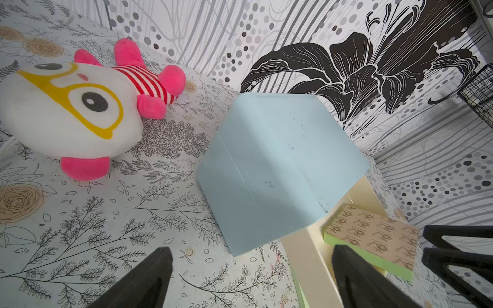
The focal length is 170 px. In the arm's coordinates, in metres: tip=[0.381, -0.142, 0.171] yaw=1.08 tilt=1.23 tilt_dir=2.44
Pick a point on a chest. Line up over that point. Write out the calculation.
Chest: at (280, 159)
Going straight down, the gripper lands at: (179, 284)
Gap right in the picture ≈ 0.030 m
Gap up in the picture ≈ 0.071 m
Picture right, in the arm's axes = (cos(yaw), sin(yaw)) = (cos(1.08), sin(1.08)) = (0.471, 0.882)
Picture up, in the arm's axes = (-sin(yaw), cos(yaw)) = (-0.882, 0.471)
Move = gap right × picture right + gap up × picture up = 0.030 × (0.471, 0.882) + 0.071 × (-0.882, 0.471) = (-0.048, 0.060) m
Goal = tip + move = (0.381, -0.142) + (-0.048, 0.060) = (0.333, -0.082) m
Length of the move = √((-0.048)² + 0.060²) = 0.077 m
Lined up to begin with (within 0.02 m)? 0.077 ≥ 0.02, so no
